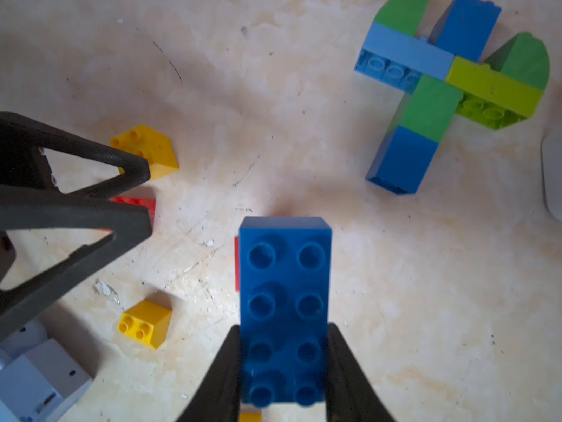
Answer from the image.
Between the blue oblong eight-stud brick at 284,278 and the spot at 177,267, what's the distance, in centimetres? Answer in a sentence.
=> distance from the blue oblong eight-stud brick at 284,278 to the spot at 177,267 is roughly 17.9 cm
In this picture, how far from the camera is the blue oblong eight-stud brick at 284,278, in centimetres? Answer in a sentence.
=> From where the picture was taken, the blue oblong eight-stud brick at 284,278 is about 8.2 cm away.
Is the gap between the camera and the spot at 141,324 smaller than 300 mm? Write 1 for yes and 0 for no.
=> 1
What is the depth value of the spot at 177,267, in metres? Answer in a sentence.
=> The distance from the camera to the spot at 177,267 is 0.226 m.
